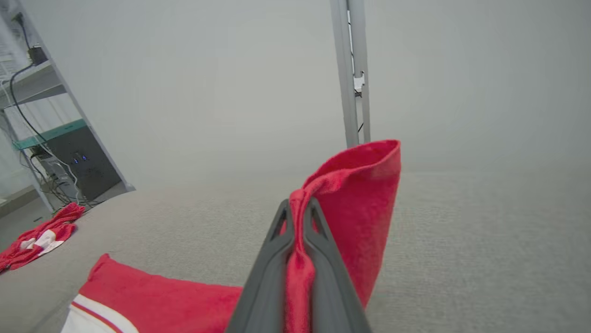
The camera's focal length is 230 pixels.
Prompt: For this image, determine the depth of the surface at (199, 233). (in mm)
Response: Somewhere near 331 mm.

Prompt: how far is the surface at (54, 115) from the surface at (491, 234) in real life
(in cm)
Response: Somewhere around 303 cm.

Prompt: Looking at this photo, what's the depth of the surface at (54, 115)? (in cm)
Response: Somewhere near 204 cm.

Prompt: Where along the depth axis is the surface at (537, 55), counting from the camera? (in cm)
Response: Roughly 48 cm from the viewpoint.

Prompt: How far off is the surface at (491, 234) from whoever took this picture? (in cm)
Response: The camera is 23 cm from the surface at (491, 234).

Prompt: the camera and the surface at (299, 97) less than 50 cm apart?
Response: No.

